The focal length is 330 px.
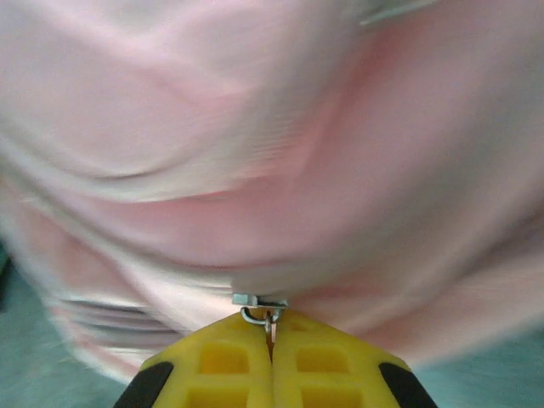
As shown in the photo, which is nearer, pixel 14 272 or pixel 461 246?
pixel 461 246

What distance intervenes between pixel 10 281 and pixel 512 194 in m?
0.38

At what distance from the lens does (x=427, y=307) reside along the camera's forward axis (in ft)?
0.37

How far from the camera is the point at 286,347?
0.230 ft

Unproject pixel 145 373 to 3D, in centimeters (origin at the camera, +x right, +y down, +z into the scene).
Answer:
(-2.4, 3.2, 6.1)

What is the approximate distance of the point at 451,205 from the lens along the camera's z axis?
104 millimetres

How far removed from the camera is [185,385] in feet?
0.19

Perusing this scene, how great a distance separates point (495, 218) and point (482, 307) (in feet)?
0.10

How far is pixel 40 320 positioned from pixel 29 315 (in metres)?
0.02

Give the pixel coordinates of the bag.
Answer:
(272,153)

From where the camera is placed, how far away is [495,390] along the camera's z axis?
0.12m

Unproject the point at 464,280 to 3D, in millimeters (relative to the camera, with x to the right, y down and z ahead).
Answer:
(63, 26, 110)

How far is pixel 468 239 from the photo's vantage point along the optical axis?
4.17 inches

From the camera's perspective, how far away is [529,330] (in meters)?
0.11

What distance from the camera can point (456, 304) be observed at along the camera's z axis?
0.11m

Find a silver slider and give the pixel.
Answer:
(256,299)

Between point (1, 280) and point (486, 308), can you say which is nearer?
point (486, 308)

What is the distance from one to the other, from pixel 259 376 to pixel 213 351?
15 millimetres

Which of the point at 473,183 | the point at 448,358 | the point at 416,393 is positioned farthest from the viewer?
the point at 448,358
